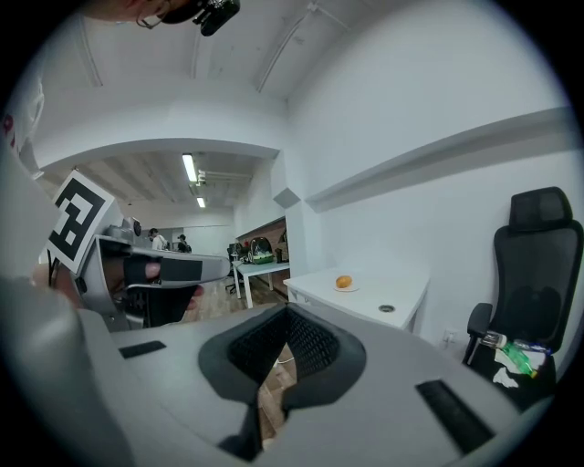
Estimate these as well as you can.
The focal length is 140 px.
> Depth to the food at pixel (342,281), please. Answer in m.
0.73
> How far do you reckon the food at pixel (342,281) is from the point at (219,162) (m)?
3.71
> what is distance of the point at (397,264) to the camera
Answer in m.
0.82
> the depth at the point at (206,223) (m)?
5.66
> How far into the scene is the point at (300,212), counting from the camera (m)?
1.50
